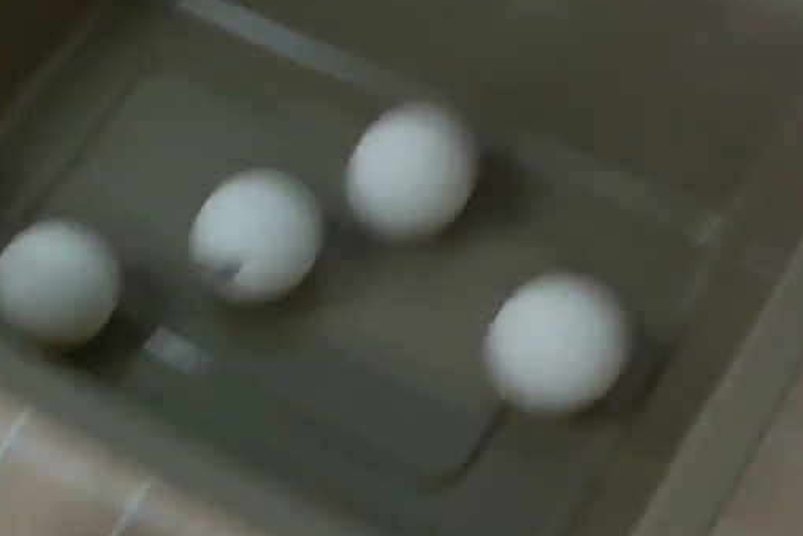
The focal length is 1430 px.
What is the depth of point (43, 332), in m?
0.45
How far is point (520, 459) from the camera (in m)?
0.44
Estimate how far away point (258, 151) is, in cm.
50.2
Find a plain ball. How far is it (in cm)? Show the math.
Location: (561, 324)
Edges: (485, 344), (629, 344)
Size in the image = 629 - 485 = 144 px
Physical size ≈ 4.1 cm
Distance from the camera = focal length * physical size / size in the image = 1430 * 4.1 / 144 = 40.7 cm
